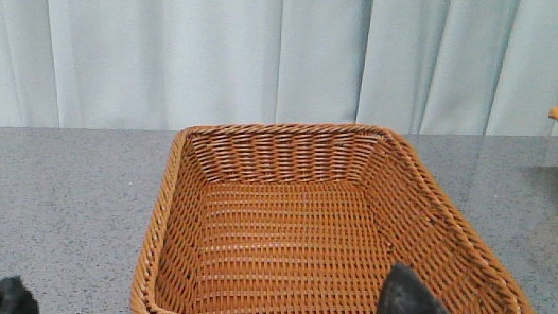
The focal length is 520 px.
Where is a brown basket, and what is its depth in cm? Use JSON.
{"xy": [283, 224], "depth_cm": 50.9}
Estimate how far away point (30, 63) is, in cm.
71.8
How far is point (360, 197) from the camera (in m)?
0.56
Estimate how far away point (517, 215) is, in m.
0.55
